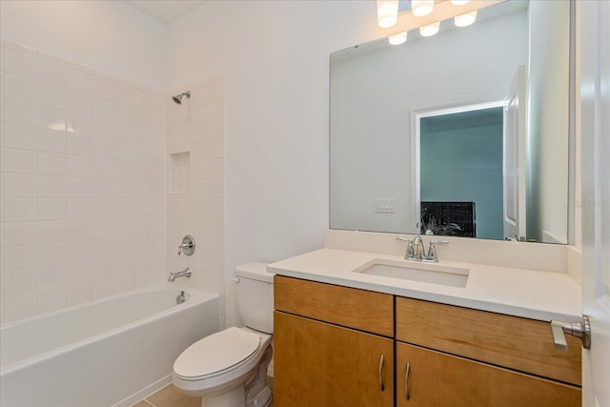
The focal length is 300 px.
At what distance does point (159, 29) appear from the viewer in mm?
2545

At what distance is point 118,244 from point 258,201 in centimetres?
119

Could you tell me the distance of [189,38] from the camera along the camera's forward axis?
2.43 metres

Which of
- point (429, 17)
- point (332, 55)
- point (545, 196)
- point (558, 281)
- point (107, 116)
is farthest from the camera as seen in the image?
point (107, 116)

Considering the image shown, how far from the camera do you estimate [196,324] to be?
2.09 meters

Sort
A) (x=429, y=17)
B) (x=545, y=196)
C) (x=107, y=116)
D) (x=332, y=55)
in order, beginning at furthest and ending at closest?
1. (x=107, y=116)
2. (x=332, y=55)
3. (x=429, y=17)
4. (x=545, y=196)

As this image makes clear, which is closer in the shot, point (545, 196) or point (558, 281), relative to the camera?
point (558, 281)

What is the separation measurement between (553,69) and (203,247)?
2.31m

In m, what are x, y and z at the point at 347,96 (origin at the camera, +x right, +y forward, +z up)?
(0.24, 1.70, 0.61)

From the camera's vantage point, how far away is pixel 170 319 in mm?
1928

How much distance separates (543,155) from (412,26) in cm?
87

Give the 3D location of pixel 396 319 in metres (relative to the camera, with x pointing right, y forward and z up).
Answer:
(0.31, 1.01, -0.39)

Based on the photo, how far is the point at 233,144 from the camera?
2158 millimetres

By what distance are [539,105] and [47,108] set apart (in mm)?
2752

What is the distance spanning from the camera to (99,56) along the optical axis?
2184 mm

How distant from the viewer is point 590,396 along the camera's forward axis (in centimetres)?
56

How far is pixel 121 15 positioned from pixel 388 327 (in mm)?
2827

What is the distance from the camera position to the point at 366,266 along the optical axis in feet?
4.52

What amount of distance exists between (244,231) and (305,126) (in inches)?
33.5

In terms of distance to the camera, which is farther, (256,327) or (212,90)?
(212,90)

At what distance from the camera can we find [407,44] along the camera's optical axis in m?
1.51

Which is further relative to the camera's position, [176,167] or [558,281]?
[176,167]

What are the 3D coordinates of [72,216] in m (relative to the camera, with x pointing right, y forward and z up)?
(-1.59, 2.04, -0.09)
